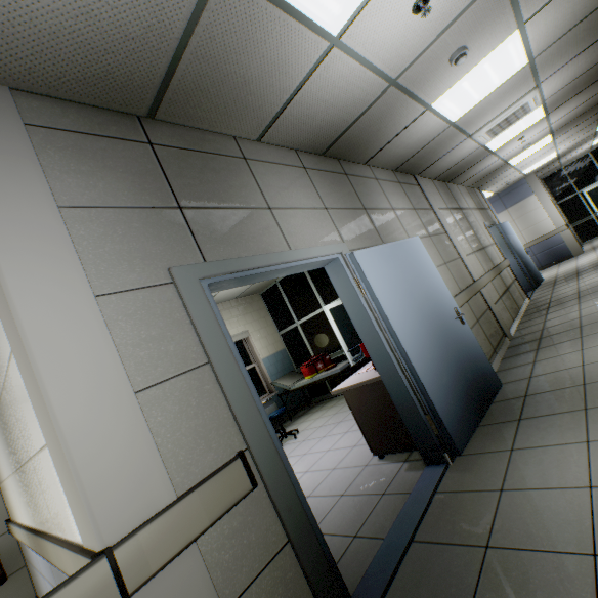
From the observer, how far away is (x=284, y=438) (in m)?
6.40

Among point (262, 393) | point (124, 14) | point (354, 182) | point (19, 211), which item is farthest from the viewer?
point (262, 393)

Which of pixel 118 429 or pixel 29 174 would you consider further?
pixel 29 174

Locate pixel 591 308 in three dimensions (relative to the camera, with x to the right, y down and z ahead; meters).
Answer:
(4.53, 0.15, 5.05)

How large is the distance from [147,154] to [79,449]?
1.72 m

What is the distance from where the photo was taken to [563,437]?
2.44 m

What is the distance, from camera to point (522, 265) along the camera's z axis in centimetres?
896

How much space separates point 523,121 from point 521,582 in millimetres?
6948

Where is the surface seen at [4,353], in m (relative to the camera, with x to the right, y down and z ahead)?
(-1.63, 0.30, 1.82)

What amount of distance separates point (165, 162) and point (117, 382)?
4.80ft

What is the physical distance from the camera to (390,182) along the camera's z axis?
16.1ft

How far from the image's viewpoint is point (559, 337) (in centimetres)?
452

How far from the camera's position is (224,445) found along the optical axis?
163 cm

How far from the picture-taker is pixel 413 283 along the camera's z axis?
352 centimetres

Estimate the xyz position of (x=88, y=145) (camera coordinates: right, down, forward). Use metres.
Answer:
(-1.18, -0.85, 1.84)

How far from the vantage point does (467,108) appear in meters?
4.31

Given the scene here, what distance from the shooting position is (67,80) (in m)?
1.75

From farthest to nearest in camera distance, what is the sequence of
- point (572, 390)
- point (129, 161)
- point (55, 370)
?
point (572, 390)
point (129, 161)
point (55, 370)

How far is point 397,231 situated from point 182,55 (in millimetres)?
3129

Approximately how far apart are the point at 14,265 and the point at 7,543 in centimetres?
524

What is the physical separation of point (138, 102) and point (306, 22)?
3.89 feet

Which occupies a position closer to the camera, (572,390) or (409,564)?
(409,564)

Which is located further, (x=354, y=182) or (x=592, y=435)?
(x=354, y=182)
